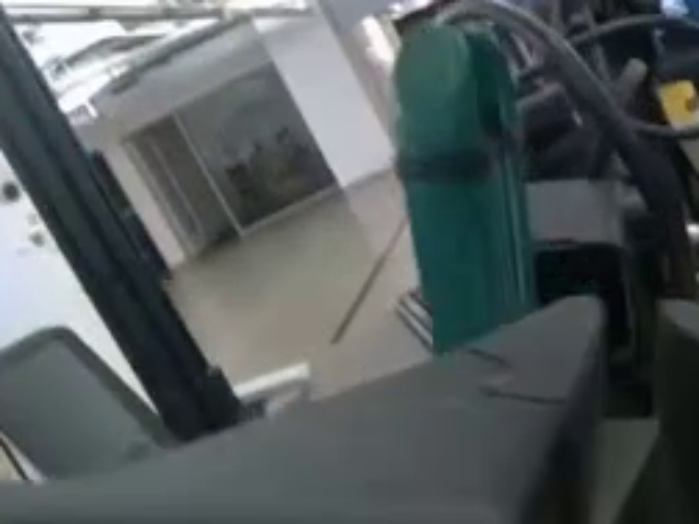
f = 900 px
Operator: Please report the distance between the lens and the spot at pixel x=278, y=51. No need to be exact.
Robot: roughly 479 centimeters
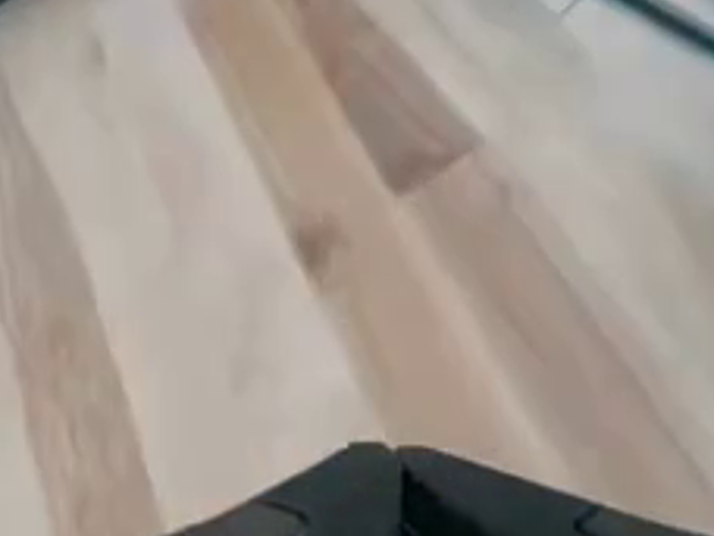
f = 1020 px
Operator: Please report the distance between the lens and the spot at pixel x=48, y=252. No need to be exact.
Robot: roughly 46 centimeters
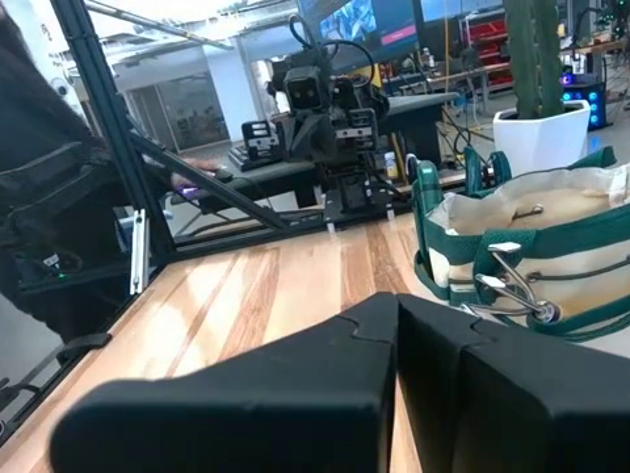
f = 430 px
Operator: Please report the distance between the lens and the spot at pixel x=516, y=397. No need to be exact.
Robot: roughly 5 centimeters
